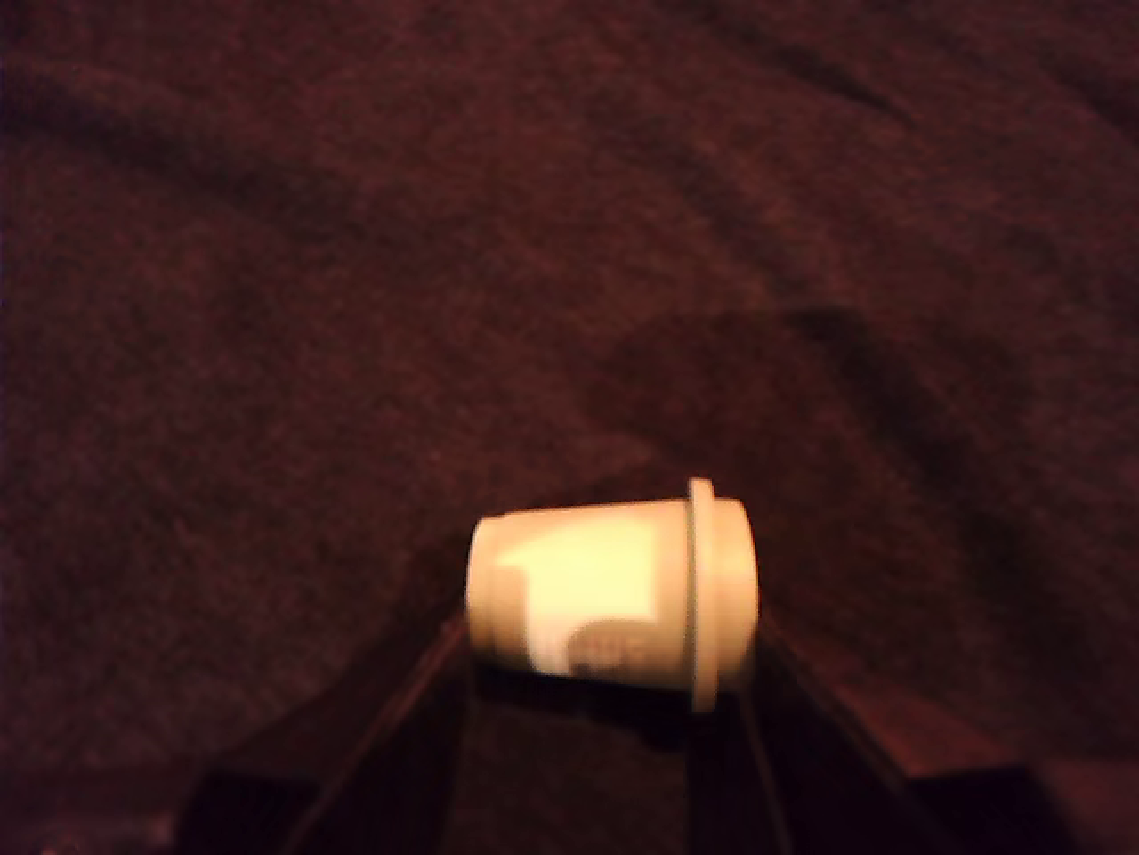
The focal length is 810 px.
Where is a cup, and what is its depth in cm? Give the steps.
Position in the image: (634, 592)
Opposite edges: (467, 595), (759, 595)
Size in the image = 759 - 467 = 292 px
Actual size: about 4.5 cm
Distance = focal length * actual size / size in the image = 810 * 4.5 / 292 = 12.5 cm
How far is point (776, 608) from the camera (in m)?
0.160
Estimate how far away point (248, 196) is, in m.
0.208
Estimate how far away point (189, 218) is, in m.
0.203
